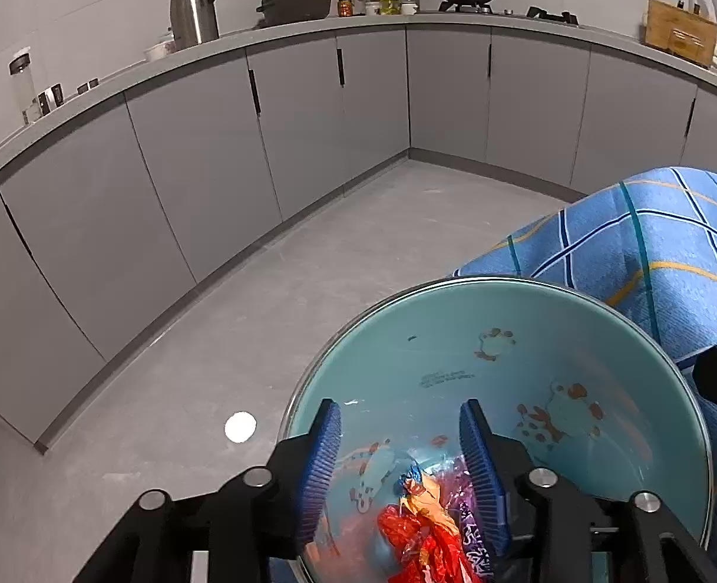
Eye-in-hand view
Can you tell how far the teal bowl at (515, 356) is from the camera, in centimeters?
Roughly 24.2 centimeters.
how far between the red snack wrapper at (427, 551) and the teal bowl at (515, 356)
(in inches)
Roughly 6.2 inches.
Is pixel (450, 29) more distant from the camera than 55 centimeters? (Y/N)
Y.
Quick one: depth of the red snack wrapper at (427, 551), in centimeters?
Roughly 20.6 centimeters.
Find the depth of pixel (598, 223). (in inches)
Roughly 10.9 inches.
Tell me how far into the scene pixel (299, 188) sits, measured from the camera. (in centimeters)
Roughly 132.6 centimeters.
